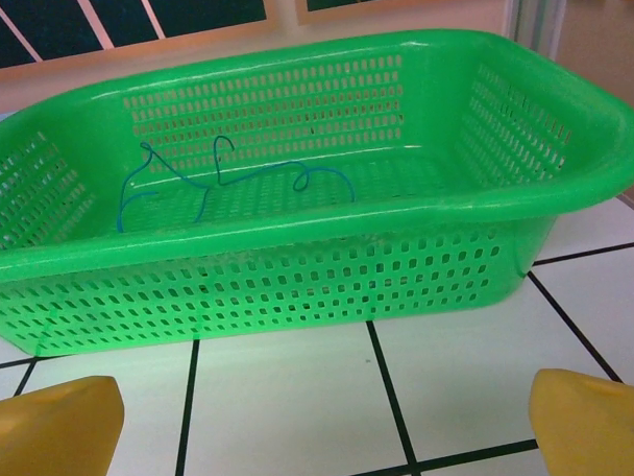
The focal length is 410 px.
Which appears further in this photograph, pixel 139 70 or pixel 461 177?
pixel 139 70

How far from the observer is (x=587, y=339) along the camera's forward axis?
203 mm

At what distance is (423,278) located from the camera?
0.630ft

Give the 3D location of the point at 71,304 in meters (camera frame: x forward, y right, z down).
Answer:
(0.194, -0.117, 0.032)

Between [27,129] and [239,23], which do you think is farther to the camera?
[239,23]

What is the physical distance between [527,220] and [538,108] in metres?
0.10

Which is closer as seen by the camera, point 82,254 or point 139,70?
point 82,254

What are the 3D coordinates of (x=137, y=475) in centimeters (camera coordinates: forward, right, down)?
(17.9, -8.0, 10.5)

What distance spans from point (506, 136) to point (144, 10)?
0.36 meters

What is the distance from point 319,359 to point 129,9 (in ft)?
1.27

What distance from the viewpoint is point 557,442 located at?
84mm

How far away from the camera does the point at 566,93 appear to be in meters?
0.21

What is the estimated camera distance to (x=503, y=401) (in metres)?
0.18

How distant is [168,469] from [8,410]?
0.418 ft

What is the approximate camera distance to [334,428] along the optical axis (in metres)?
0.18

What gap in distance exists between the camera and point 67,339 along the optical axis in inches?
8.69

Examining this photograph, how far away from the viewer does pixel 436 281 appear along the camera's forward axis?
0.20 meters
